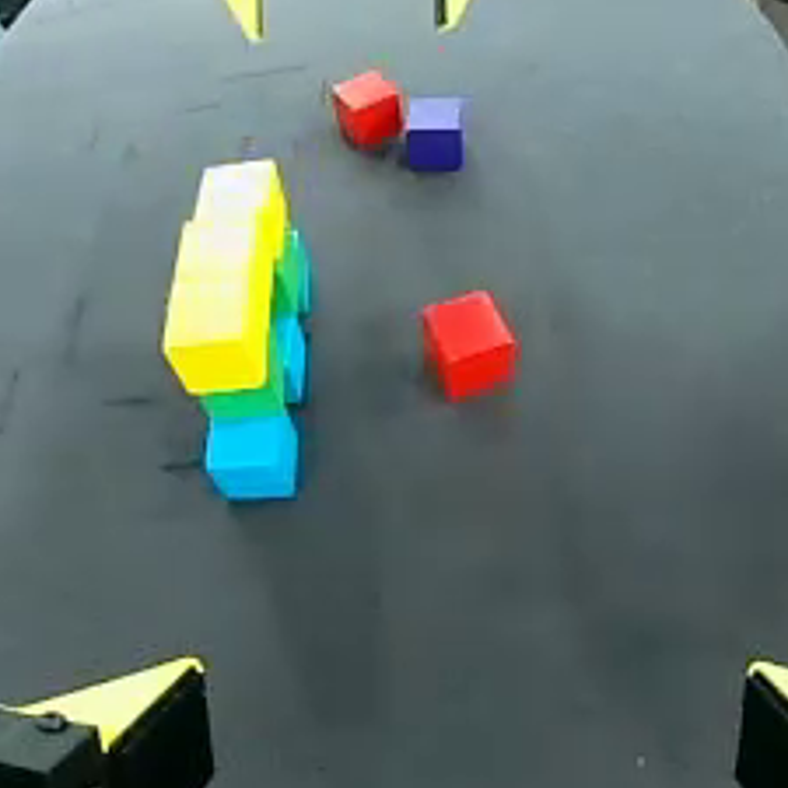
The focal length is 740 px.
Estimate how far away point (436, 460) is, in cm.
31.0
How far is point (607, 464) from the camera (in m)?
0.308
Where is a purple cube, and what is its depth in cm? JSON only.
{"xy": [432, 117], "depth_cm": 38.5}
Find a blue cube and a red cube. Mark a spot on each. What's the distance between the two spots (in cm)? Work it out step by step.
Blue cube: at (246, 450), depth ≈ 27.9 cm
Red cube: at (464, 334), depth ≈ 30.7 cm
Offset in the image plane ≈ 9.7 cm
Depth offset = 30.7 - 27.9 = 2.8 cm
Total distance = √(offset in the image plane² + depth offset²) = √(9.7² + 2.8²) = 10.1 cm
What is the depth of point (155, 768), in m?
0.081
